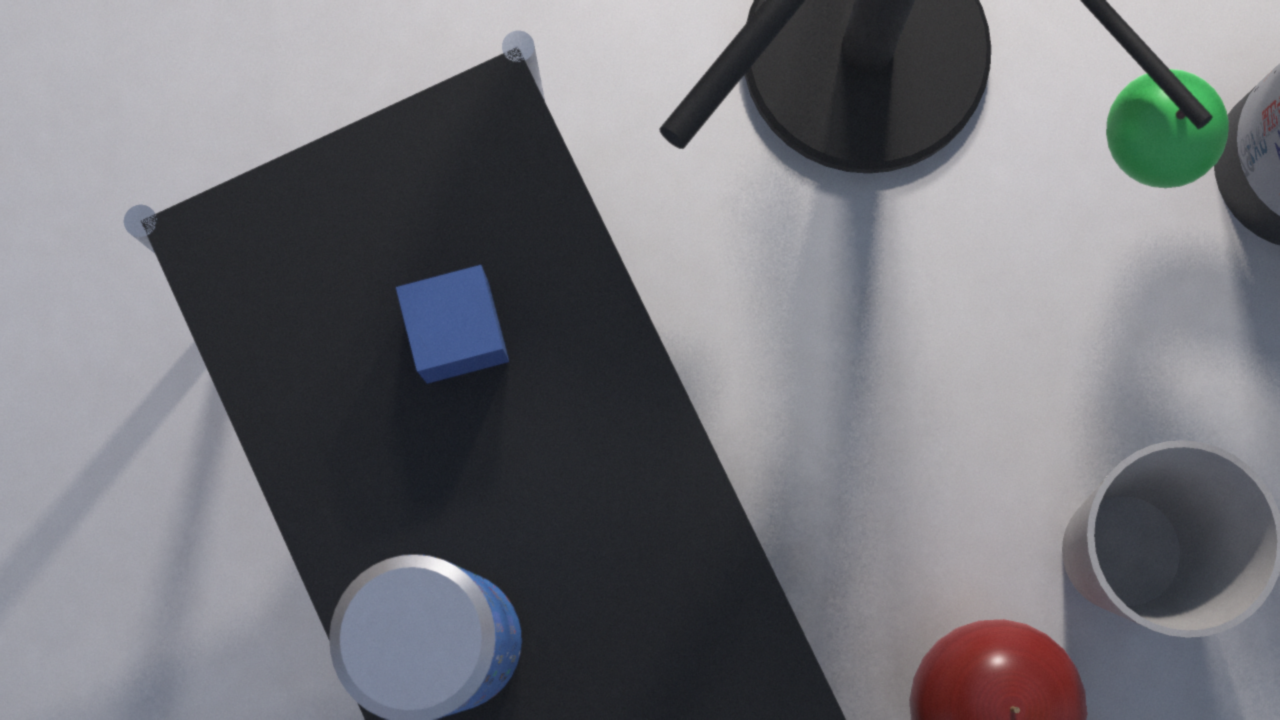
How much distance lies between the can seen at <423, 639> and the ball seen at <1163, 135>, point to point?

around 31.0 cm

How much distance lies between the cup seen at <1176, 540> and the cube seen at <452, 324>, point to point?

around 40.3 cm

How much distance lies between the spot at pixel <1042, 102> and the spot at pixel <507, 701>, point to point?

around 43.2 cm

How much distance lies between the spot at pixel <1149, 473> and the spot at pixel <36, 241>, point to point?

around 55.3 cm

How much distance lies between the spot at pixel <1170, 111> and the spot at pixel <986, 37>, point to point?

around 29.7 cm

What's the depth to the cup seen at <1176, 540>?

around 93.6 cm

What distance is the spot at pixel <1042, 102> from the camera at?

around 97.3 cm

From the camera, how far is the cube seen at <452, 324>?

around 72.9 cm

